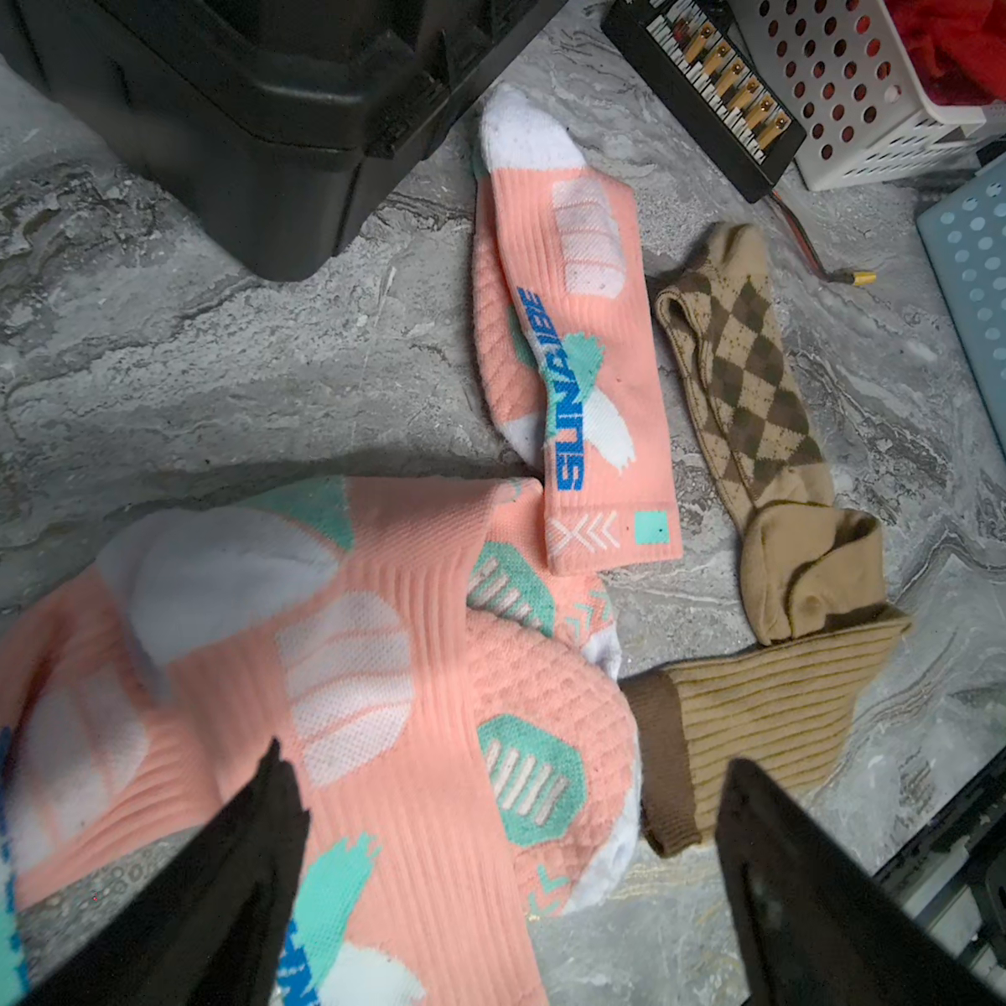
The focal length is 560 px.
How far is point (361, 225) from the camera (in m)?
0.256
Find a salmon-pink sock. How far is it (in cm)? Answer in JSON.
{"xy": [562, 221], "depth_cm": 27.2}
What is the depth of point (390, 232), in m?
0.261
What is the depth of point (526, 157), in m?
0.262
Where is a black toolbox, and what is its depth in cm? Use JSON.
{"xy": [277, 110], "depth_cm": 13.4}
